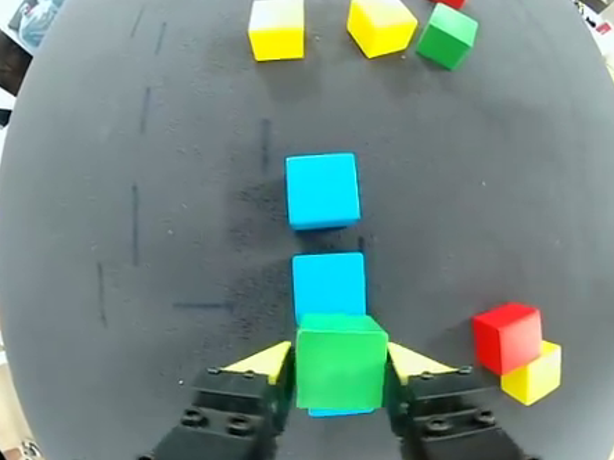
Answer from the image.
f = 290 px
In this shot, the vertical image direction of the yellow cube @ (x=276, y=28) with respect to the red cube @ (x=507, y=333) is up.
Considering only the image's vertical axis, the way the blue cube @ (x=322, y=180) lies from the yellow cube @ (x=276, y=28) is down.
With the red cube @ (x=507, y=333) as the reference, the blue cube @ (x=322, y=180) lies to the left in the picture.
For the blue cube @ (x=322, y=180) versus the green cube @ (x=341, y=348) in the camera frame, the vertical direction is up.
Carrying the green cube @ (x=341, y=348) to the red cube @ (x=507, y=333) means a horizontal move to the right in the frame.
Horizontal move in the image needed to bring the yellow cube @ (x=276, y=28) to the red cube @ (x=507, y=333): right.
